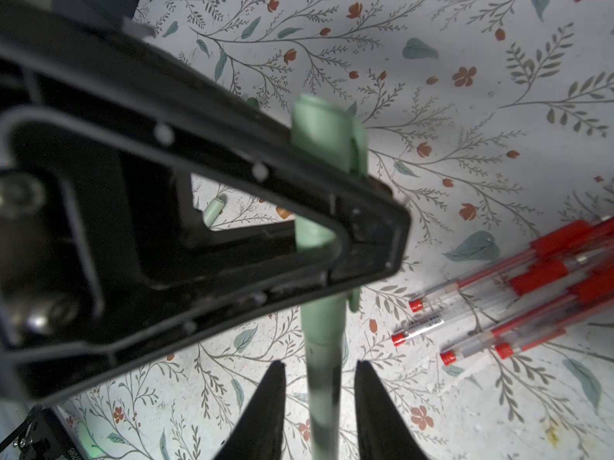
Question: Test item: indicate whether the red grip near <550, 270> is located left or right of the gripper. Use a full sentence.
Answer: To line up with the red grip near <550, 270>, the gripper must shift right.

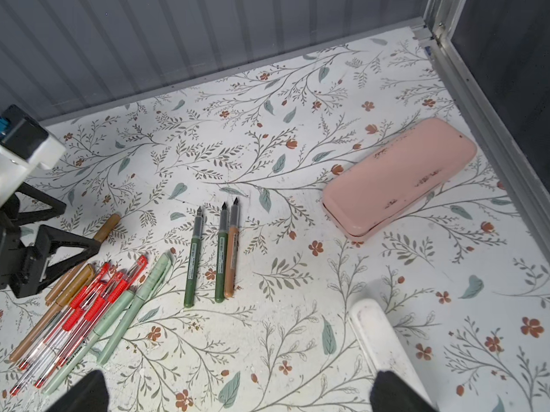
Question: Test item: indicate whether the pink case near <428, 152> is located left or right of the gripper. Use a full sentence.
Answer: To line up with the pink case near <428, 152>, the gripper must shift right.

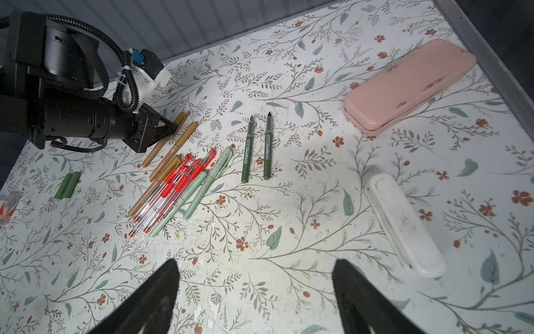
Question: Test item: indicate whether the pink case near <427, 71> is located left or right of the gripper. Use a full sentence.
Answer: To line up with the pink case near <427, 71>, the gripper must shift right.

